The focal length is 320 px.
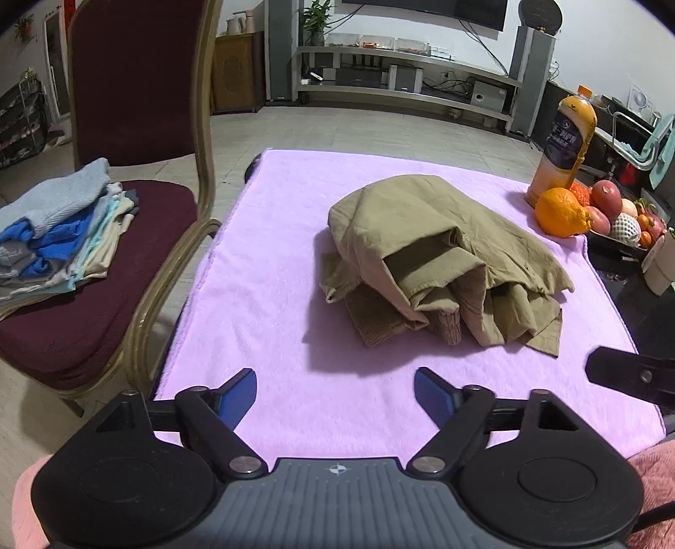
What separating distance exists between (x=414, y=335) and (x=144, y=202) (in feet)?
1.461

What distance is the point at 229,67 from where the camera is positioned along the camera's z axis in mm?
1663

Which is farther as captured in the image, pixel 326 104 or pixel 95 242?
pixel 326 104

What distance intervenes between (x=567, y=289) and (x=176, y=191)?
659mm

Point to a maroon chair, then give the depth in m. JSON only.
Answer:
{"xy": [127, 127], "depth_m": 0.412}

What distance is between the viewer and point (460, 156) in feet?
5.209

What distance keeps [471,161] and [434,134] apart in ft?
1.211

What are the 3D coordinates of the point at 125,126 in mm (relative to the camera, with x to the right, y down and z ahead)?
(-391, -315, 411)

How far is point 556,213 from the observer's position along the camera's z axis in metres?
0.452

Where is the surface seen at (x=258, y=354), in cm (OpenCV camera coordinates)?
(-8.4, 5.9, 31.9)

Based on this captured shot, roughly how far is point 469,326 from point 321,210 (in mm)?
293

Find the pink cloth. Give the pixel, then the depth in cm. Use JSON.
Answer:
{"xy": [274, 262], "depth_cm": 40.8}

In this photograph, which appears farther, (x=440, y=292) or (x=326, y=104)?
(x=326, y=104)

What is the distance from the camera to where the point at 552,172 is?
0.480 m

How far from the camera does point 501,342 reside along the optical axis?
1.095 ft

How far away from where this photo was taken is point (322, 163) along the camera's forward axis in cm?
60.1

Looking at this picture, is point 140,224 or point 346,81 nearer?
point 140,224

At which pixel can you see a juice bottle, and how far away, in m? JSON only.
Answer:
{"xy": [565, 144], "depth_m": 0.426}

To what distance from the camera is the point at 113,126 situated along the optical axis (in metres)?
0.408

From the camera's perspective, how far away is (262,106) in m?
2.009

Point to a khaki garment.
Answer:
(439,254)
